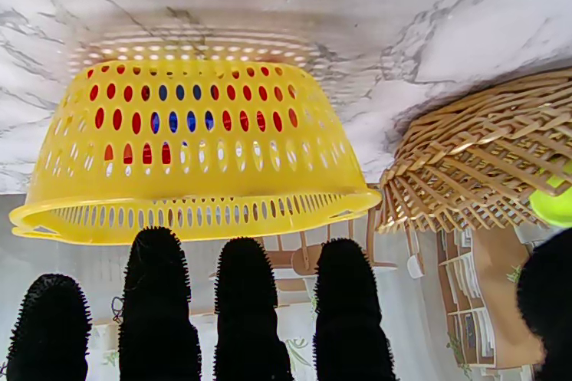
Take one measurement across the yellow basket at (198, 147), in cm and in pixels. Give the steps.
Actual span ≈ 12.6 cm
Edges: (39, 156), (347, 140)
Span in pixels = √((347 - 39)² + (156 - 140)²) = 308 px
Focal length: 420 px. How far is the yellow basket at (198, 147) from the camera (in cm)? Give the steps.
Distance from the camera = focal length × actual span / span in pixels = 420 × 12.6 / 308 = 17.2 cm
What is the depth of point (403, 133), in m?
0.32
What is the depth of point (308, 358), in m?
0.71
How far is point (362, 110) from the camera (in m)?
0.27
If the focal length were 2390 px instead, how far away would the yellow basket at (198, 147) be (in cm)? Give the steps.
Distance from the camera = focal length × actual span / span in pixels = 2390 × 12.6 / 308 = 97.8 cm
